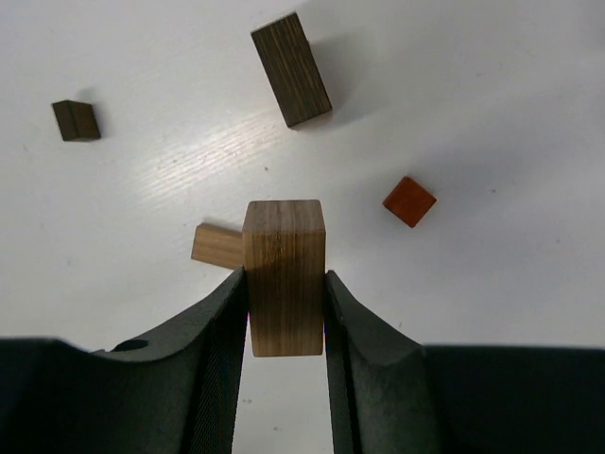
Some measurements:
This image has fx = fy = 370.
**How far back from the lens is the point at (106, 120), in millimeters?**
312 millimeters

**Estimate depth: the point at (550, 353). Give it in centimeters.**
3 centimeters

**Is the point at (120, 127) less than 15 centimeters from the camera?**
no

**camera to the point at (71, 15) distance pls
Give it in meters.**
0.30 meters

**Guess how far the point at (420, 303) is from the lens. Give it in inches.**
13 inches

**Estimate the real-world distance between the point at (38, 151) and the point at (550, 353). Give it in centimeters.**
39 centimeters

